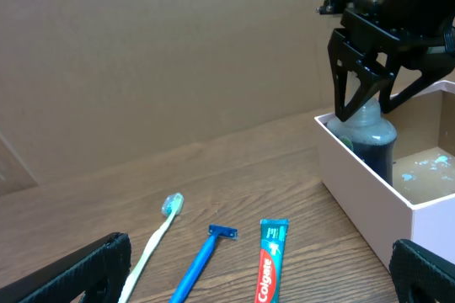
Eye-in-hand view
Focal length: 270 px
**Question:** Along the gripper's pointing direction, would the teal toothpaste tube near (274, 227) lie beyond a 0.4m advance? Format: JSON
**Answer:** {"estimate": false}

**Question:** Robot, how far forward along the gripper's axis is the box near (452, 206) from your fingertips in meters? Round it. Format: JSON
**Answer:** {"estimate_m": 0.08}

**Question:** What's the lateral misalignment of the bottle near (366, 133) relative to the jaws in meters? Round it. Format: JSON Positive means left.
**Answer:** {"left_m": -0.11}

